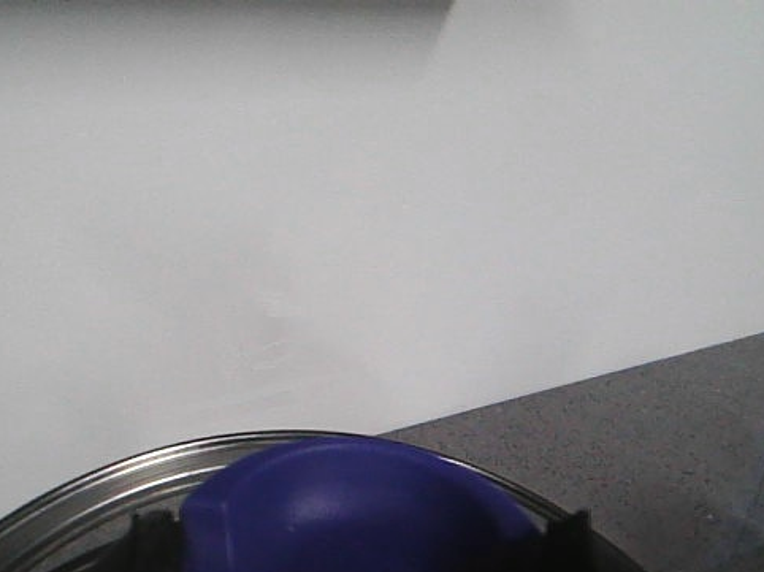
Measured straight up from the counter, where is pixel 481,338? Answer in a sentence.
Pixel 481,338 is 5.1 cm above the counter.
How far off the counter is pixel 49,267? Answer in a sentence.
Relative to the counter, the height of pixel 49,267 is 14.1 cm.
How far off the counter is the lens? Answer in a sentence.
The camera is 30.6 cm above the counter.
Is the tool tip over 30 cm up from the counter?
No
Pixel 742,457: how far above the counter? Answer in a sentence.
Pixel 742,457 is 0.0 cm above the counter.
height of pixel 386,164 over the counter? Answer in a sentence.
Relative to the counter, the height of pixel 386,164 is 17.2 cm.
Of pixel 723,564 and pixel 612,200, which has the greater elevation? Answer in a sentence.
The one that's higher is pixel 612,200.
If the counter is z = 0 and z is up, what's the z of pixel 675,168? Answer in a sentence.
Measured up from the counter, pixel 675,168 is at 14.9 cm.
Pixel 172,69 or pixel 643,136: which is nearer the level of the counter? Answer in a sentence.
Of pixel 172,69 and pixel 643,136, pixel 643,136 is lower.
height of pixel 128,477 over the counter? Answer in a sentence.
Pixel 128,477 is 18.0 cm above the counter.
